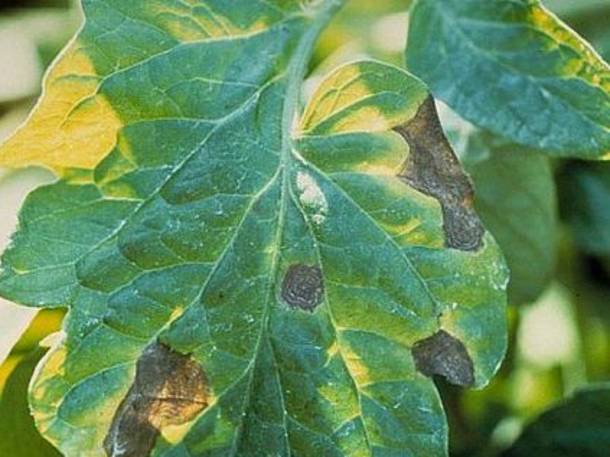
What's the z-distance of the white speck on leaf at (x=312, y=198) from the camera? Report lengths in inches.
12.0in.
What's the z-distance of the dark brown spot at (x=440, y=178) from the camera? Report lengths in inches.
12.0in.
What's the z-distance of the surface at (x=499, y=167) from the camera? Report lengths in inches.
13.8in.
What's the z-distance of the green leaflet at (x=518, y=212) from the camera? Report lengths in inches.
14.1in.
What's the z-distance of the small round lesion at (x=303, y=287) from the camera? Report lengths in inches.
11.8in.
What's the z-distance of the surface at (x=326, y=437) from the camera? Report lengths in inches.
11.6in.
